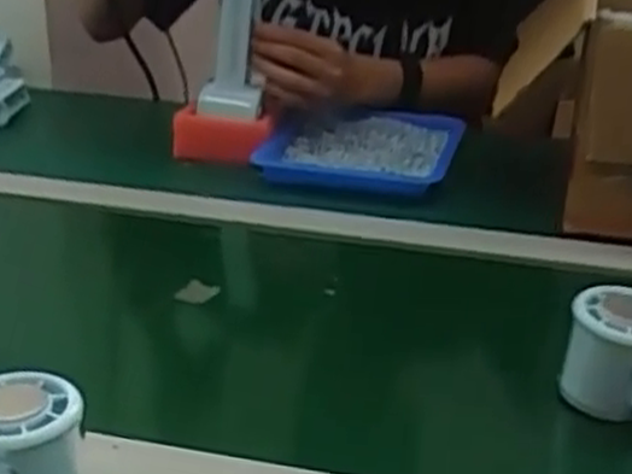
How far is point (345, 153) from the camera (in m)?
0.90
